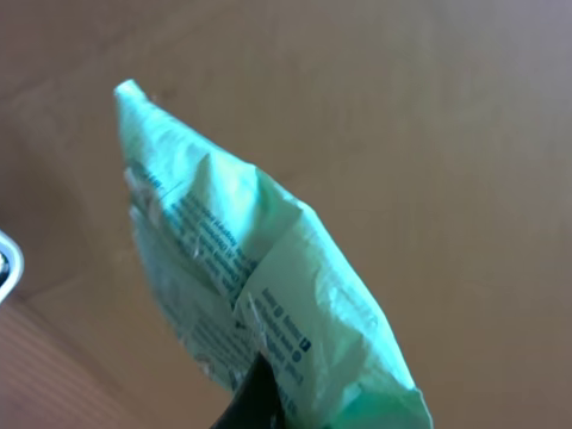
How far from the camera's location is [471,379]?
426mm

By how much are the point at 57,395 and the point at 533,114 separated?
1.570ft

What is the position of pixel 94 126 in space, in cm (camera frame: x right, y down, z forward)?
(-14.5, -6.7, 30.2)

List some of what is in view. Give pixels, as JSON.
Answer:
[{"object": "green packet", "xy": [253, 262]}]

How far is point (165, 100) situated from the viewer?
29.1 cm

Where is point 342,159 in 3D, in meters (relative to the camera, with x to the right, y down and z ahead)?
(0.047, -0.045, 0.313)

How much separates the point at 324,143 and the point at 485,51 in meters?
0.140

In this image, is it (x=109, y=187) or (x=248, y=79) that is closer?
(x=248, y=79)

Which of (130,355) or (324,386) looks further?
(130,355)

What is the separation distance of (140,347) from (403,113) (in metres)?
0.340

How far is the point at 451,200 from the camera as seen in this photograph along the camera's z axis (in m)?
0.332

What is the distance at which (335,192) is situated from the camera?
326 millimetres

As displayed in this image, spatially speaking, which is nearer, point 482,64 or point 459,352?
point 482,64

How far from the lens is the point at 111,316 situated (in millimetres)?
385

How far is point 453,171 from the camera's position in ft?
1.053

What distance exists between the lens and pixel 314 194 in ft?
1.069

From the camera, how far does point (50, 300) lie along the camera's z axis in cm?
37.4

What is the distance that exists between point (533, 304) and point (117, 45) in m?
0.445
